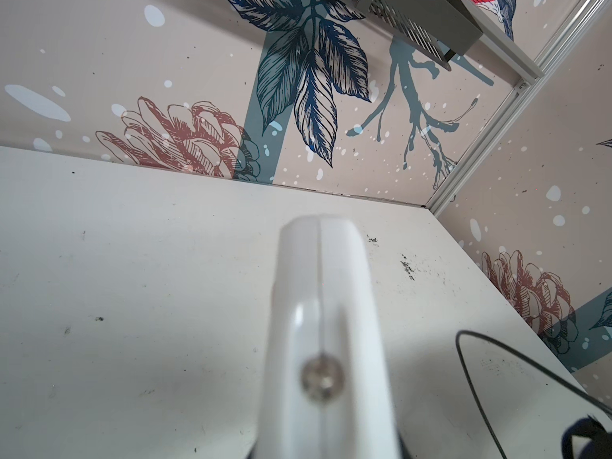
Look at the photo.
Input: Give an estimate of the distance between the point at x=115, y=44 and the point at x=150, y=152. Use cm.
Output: ~15.4 cm.
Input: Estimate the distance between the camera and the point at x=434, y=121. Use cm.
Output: ~66.0 cm.
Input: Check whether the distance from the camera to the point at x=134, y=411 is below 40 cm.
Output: Yes.
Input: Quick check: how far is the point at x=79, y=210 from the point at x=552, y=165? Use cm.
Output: ~91.7 cm.
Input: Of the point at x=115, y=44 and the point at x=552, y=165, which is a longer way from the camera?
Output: The point at x=552, y=165.
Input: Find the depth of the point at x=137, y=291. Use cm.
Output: ~31.8 cm.
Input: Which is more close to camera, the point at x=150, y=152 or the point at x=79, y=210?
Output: The point at x=79, y=210.
